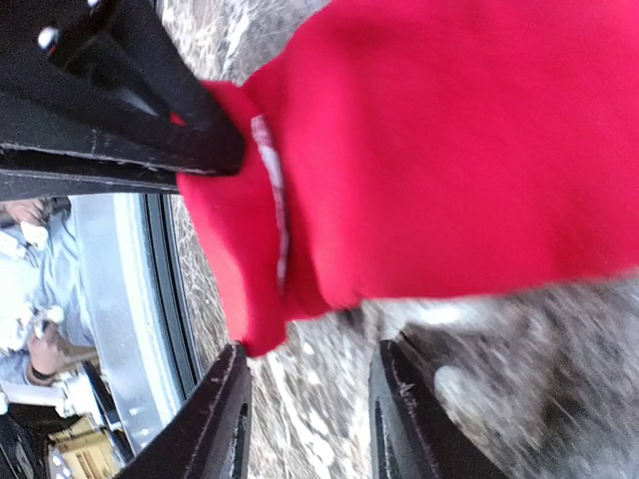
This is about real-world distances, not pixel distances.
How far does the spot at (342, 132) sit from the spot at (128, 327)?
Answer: 0.306 m
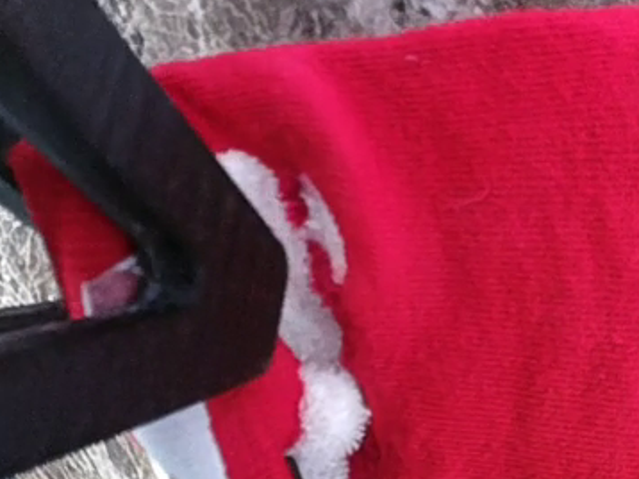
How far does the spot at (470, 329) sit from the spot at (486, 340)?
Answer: 0.002 m
